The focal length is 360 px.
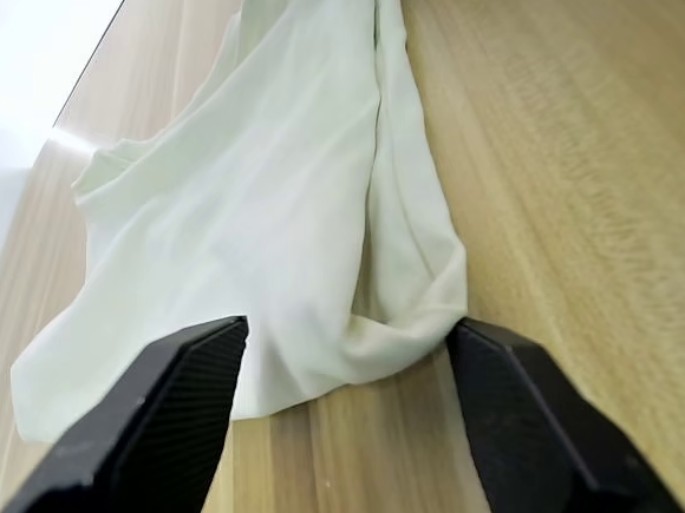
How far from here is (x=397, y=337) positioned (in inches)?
3.45

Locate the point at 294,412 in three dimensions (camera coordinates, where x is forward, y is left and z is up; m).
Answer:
(0.119, 0.016, -0.054)

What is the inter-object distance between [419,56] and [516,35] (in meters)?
0.036

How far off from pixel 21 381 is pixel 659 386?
26.2cm

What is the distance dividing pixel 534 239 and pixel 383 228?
0.043m

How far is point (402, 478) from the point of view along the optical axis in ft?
0.308

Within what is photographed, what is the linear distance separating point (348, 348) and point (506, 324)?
42 mm

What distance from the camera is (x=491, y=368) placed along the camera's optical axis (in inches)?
2.75

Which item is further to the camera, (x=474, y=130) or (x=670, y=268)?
(x=474, y=130)

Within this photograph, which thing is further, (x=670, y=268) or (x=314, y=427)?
(x=314, y=427)

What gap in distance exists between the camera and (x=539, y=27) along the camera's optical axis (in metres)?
0.123

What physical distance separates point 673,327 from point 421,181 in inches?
2.93

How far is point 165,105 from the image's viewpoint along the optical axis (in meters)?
0.302

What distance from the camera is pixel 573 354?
0.277 ft

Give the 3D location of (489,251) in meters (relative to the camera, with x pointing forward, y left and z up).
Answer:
(0.104, -0.043, 0.001)

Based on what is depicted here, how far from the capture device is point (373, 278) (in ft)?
0.360

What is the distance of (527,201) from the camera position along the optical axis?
10.4 centimetres

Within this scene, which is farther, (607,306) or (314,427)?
(314,427)

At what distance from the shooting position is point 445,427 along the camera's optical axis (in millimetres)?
93

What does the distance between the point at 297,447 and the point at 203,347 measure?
0.217ft

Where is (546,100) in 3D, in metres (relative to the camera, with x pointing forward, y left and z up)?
(0.112, -0.061, 0.047)
